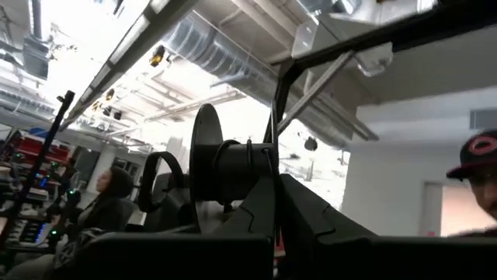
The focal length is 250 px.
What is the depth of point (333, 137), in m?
3.92
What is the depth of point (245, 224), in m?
0.06
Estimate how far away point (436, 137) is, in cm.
315.6
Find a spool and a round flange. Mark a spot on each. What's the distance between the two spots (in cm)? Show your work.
Spool: at (230, 163), depth ≈ 12.5 cm
Round flange: at (200, 162), depth ≈ 12.6 cm
Difference across the image ≈ 1.5 cm
Depth difference = 12.6 - 12.5 = 0.1 cm
Total distance = sqrt(difference across the image^2 + depth difference^2) = sqrt(1.5^2 + 0.1^2) = 1.5 cm
